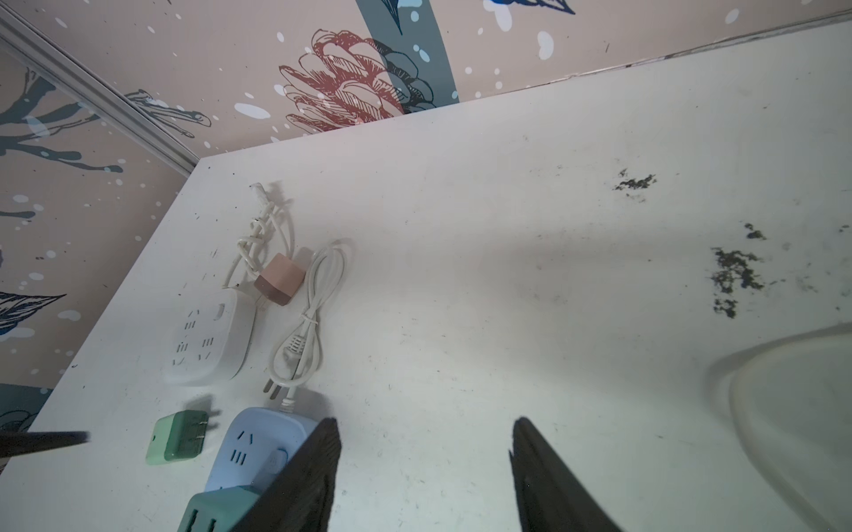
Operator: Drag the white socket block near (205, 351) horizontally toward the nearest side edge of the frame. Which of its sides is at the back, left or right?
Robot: right
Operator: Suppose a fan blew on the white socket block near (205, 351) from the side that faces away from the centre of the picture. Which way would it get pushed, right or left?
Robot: right
